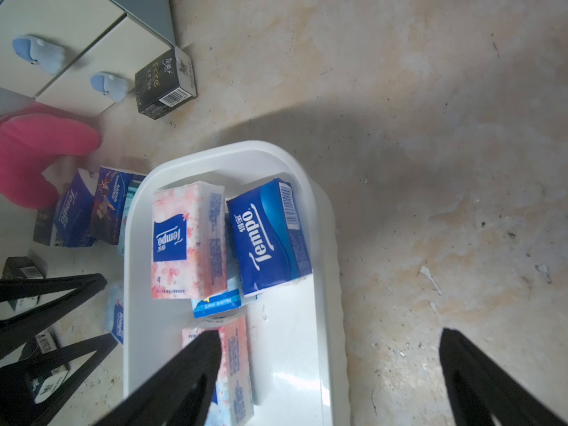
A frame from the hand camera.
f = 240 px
Relative to where the hand is now, is the white shallow plastic tray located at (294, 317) left or right?
Left
Tell me if the tool tip is pointed at the pink-and-white blossom-printed packet located at (188, 209) with no more than 2in of miss. Answer yes or no.
No
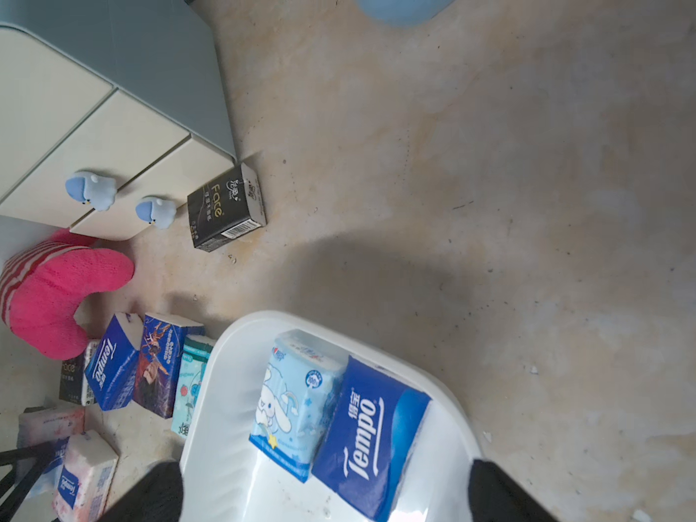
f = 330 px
Relative to where the hand is now, is the dark blue plastic-wrapped tissue packet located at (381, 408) left or right?
Right
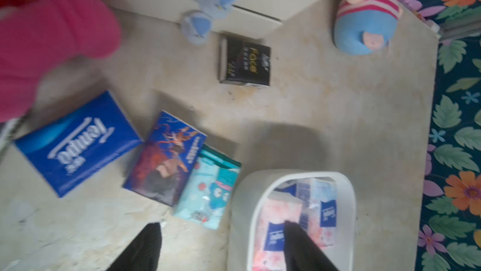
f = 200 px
Relative to where the hand is now, is the pink packet located at (282, 206) left or right?
Right
